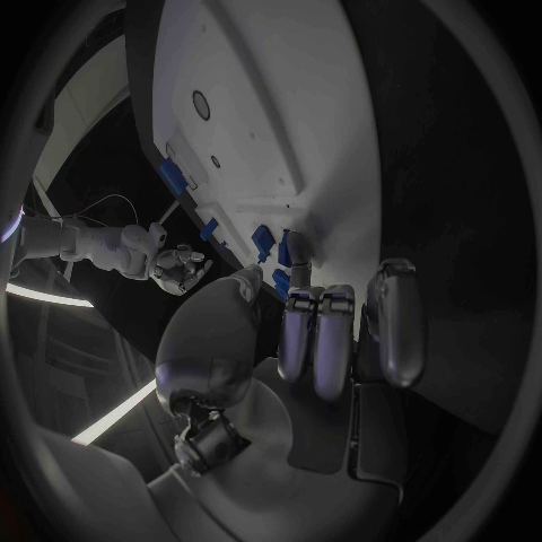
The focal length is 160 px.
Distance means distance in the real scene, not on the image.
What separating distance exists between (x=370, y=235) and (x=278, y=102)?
8.5 cm

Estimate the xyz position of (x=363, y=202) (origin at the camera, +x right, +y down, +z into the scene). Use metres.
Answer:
(0.051, -0.032, 0.077)

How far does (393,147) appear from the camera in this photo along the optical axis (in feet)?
0.157

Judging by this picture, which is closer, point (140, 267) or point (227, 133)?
point (227, 133)

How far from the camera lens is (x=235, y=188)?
0.487 ft

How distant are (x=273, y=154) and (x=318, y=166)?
0.093 ft

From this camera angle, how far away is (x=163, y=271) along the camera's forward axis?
33.5 centimetres

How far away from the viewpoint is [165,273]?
339 mm

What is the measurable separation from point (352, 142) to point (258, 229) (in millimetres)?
124

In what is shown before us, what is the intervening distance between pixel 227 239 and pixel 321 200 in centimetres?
24.9

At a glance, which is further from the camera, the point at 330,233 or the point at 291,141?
the point at 330,233

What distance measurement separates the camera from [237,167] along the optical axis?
0.120 m

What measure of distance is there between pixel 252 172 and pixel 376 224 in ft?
0.310

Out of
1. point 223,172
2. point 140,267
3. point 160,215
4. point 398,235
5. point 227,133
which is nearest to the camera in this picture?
point 398,235

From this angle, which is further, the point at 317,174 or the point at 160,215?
the point at 160,215

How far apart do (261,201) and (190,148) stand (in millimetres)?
124

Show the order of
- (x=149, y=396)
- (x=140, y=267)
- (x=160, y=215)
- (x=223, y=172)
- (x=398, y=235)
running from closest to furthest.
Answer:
(x=398, y=235) → (x=223, y=172) → (x=140, y=267) → (x=160, y=215) → (x=149, y=396)

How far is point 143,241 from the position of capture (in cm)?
29.8

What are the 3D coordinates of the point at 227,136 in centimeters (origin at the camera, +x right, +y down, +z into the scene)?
(-3.5, -8.3, 9.8)

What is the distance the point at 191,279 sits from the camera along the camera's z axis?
0.362m

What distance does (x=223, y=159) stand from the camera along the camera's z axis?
12.6 cm

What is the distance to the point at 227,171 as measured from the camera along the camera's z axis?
0.135 metres

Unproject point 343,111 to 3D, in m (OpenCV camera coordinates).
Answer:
(0.031, -0.057, 0.050)
